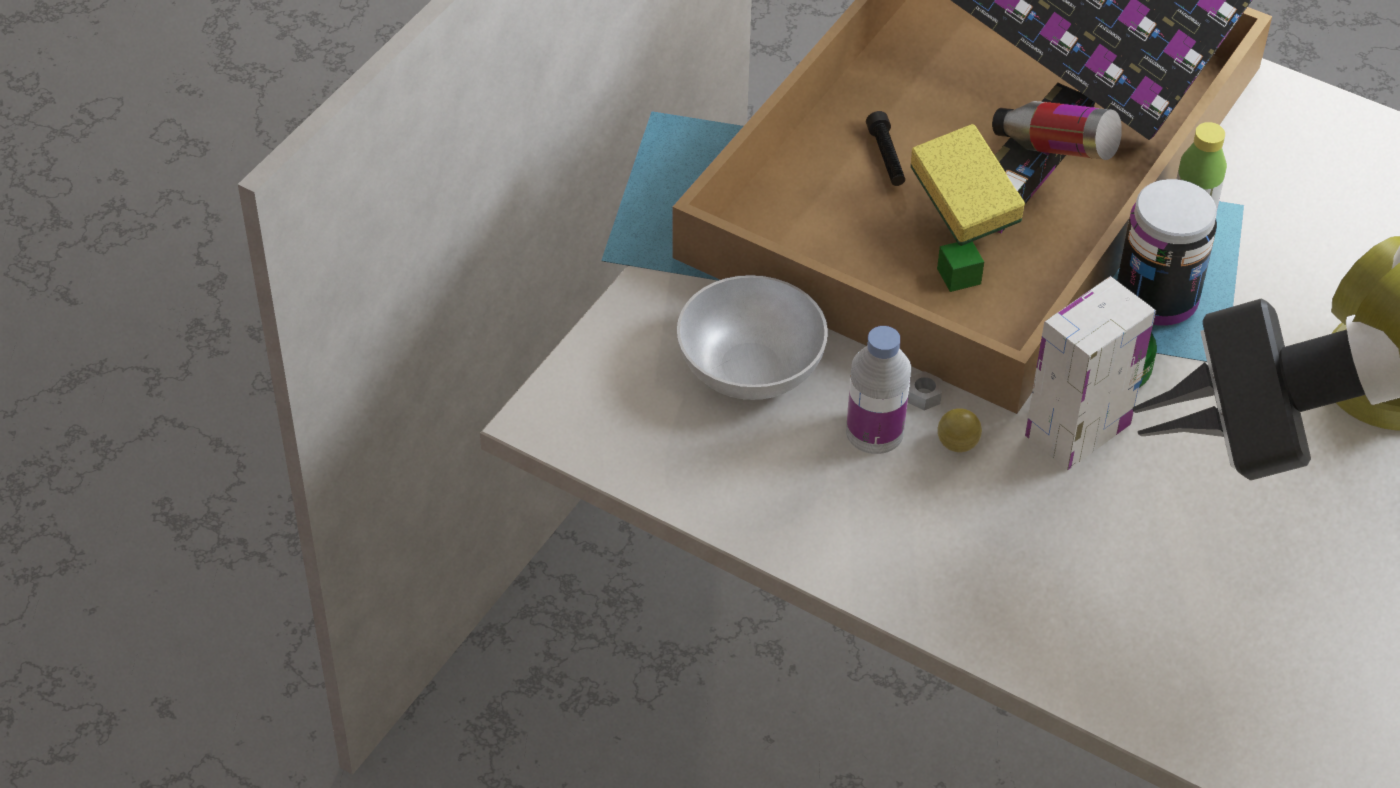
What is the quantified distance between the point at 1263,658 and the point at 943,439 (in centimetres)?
36.7

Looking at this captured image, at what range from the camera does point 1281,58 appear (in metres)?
4.063

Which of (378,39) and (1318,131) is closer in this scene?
(1318,131)

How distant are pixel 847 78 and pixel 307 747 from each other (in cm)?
109.6

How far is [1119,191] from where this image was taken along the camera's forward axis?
2.707m

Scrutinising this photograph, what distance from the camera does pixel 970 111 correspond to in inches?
109.69

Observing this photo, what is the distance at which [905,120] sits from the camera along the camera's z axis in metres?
2.775

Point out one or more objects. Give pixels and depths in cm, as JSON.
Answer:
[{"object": "block", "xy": [960, 266], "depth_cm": 258.4}, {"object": "bowl", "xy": [752, 336], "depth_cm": 256.3}]

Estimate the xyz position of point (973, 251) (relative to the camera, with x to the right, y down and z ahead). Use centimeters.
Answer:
(27.9, -14.6, 259.8)

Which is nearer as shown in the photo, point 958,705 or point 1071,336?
point 1071,336

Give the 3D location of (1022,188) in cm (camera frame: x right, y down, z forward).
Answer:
(33.7, -21.5, 265.7)

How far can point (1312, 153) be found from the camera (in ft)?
9.040

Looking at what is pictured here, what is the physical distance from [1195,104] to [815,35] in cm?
136.1

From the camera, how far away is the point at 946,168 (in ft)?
8.571

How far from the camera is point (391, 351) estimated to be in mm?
2783

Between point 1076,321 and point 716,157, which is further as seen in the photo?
point 716,157

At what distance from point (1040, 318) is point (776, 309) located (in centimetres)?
27.0

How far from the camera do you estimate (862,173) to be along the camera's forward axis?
2721 mm
